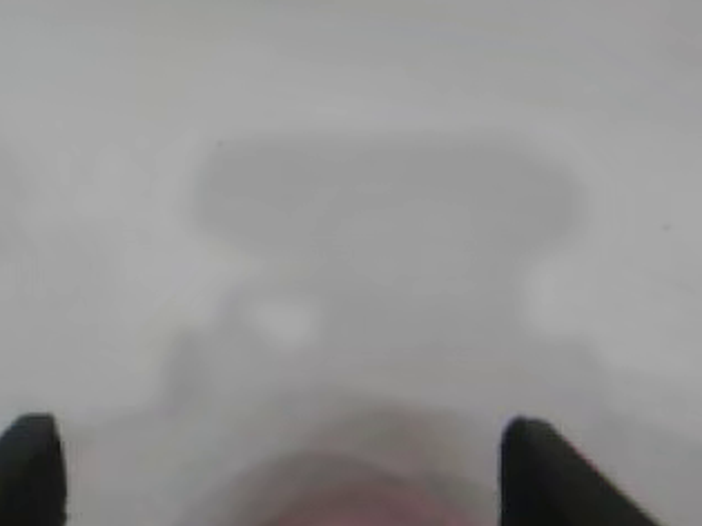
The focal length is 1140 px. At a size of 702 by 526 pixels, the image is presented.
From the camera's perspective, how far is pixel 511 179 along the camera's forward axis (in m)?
0.25

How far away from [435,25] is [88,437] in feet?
0.39

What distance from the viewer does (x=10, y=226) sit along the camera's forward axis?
25.2 centimetres

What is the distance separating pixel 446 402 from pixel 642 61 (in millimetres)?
84

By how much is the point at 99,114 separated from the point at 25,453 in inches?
6.08

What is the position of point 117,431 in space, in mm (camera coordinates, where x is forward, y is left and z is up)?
(249, 51, -37)

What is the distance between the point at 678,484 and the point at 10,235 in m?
0.15

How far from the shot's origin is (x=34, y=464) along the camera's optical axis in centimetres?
10.7

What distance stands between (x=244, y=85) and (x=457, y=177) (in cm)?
5.1

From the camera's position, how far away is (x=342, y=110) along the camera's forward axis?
0.25 meters

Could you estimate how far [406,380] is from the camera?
0.808 ft

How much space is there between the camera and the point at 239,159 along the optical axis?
0.25 m

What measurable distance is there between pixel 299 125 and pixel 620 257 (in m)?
0.07

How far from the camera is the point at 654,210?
245 mm

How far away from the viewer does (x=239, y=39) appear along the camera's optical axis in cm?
25.1

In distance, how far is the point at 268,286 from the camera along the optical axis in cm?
24.9

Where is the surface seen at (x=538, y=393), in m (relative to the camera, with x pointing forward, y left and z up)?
(0.245, -0.039, -0.027)

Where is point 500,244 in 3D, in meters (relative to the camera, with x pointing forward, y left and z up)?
(0.246, -0.032, 0.004)
